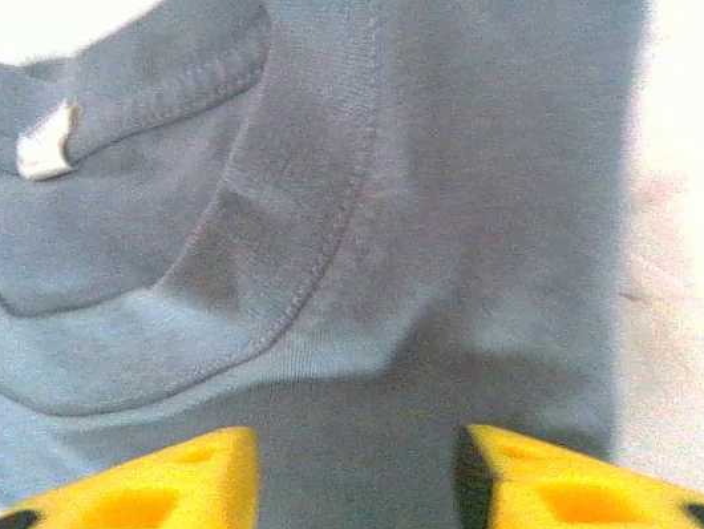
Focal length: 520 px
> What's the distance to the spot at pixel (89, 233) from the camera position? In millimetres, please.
Close to 141 mm.
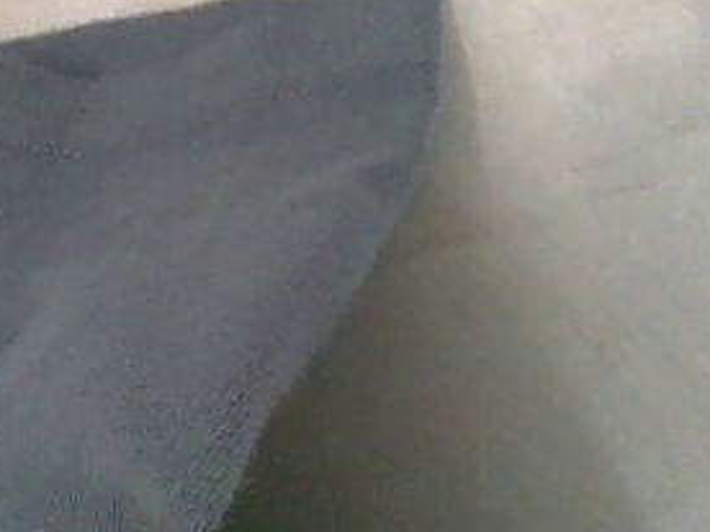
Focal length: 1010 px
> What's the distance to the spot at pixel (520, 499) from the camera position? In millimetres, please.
Close to 202 mm.
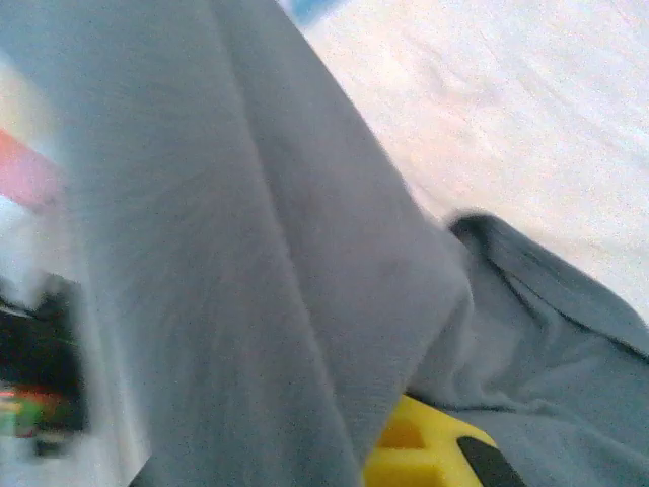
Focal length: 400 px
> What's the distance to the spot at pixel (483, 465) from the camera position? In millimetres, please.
Close to 57 mm.
